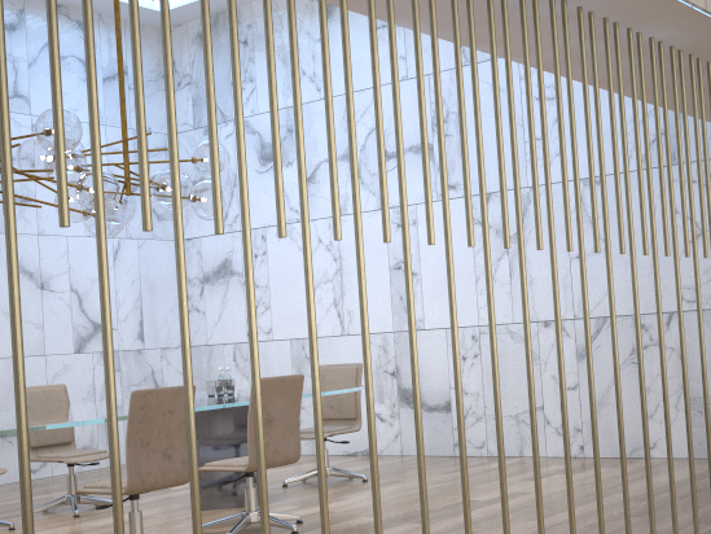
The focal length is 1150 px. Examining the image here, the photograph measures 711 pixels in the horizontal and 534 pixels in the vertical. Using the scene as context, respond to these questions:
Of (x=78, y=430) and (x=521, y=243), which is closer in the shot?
(x=521, y=243)

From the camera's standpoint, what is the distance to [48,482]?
439 inches

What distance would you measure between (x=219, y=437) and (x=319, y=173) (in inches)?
172

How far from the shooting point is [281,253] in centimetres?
1250

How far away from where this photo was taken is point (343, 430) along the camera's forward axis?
9.62 metres

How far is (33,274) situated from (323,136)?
3.33 m

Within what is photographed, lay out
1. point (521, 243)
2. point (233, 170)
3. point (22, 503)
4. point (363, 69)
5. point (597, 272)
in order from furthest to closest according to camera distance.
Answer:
point (233, 170), point (363, 69), point (597, 272), point (521, 243), point (22, 503)

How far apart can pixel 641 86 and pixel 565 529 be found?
2.83 metres

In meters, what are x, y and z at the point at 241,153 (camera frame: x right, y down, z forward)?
(-0.29, -0.29, 2.94)

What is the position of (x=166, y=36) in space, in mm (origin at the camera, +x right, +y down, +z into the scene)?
(-453, -549, 2765)

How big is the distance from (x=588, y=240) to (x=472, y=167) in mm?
1413

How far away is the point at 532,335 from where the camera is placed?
1065 cm

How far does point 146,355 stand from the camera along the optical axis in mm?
12912

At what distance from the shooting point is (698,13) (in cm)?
506

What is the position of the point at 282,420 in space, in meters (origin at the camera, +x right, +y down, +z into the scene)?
(-0.46, 0.98, 7.30)

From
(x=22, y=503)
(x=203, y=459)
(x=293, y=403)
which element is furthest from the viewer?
(x=203, y=459)

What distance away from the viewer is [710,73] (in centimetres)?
578

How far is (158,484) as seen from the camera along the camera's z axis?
21.1 feet

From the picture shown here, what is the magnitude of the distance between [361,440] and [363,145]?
3031 mm

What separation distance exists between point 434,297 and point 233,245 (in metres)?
2.74

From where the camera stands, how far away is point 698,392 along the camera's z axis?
31.8 feet

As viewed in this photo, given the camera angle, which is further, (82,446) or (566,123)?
(82,446)

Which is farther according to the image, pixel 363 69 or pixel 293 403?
pixel 363 69
